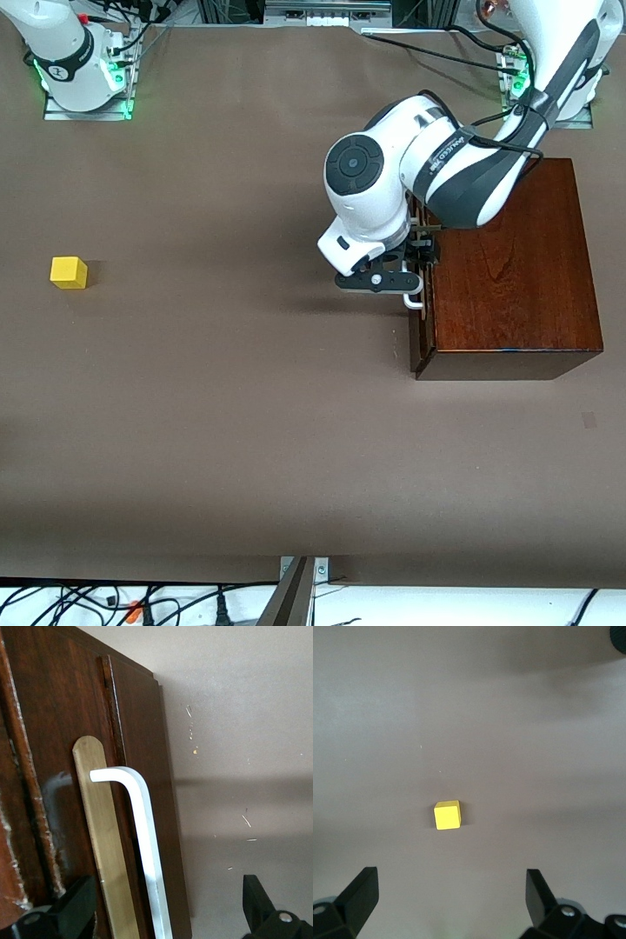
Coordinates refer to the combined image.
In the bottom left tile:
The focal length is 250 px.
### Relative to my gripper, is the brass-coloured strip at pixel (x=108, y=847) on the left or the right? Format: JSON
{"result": "left"}

